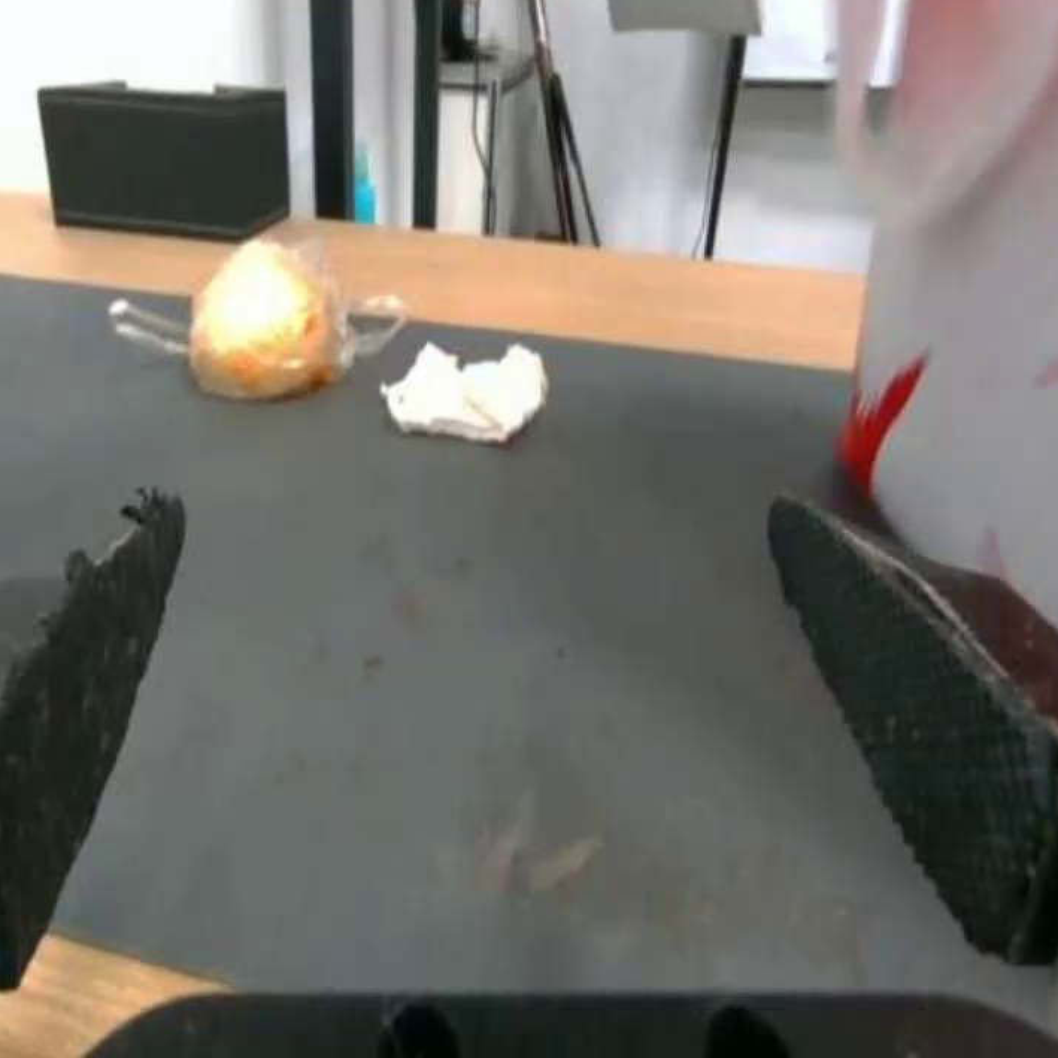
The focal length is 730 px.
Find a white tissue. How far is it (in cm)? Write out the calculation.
Location: (484, 403)
Opposite edges: (382, 391), (545, 394)
Apparent size = √((545 - 382)² + (394 - 391)²) = 163 px
Real size ≈ 9.0 cm
Distance from the camera = focal length × real size / apparent size = 730 × 9.0 / 163 = 40.3 cm
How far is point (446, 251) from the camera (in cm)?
68.9
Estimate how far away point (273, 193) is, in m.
0.739
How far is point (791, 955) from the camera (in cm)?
18.0
